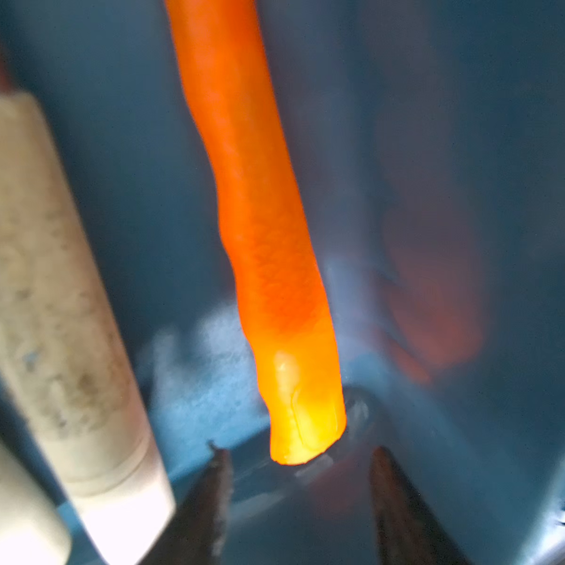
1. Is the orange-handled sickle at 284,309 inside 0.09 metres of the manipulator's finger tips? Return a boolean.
true
